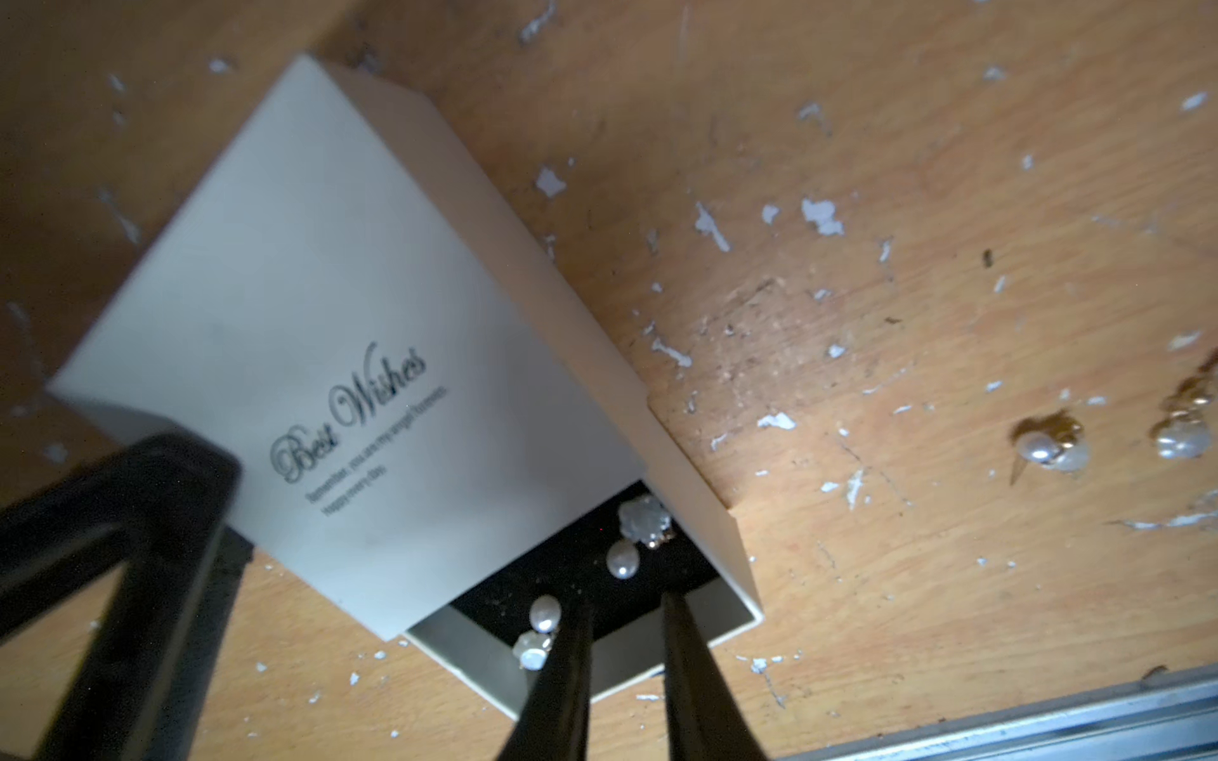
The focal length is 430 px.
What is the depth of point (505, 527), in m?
0.086
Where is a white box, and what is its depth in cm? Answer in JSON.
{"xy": [344, 318], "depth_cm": 7.0}
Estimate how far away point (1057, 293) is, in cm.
10.1
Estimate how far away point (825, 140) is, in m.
0.090
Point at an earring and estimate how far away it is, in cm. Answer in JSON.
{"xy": [1050, 442], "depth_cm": 11.1}
